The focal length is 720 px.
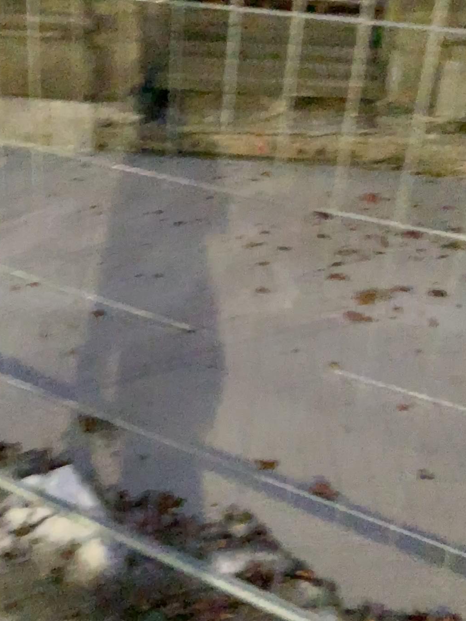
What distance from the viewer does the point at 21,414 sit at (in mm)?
2625

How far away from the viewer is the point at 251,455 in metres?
2.48

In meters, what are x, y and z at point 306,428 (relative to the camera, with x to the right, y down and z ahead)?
(0.27, 0.44, 2.69)

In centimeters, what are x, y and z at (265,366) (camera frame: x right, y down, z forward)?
(14, 24, 310)

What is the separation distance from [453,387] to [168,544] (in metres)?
1.55

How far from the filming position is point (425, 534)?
2180 millimetres

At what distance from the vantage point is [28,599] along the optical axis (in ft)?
5.93

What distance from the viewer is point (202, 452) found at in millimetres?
2478

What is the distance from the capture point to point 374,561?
2.05 metres

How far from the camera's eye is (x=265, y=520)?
218 centimetres

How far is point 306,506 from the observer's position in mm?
2253

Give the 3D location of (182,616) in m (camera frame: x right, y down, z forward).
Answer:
(-0.13, 0.77, 1.81)

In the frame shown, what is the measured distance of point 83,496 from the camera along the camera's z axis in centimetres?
215
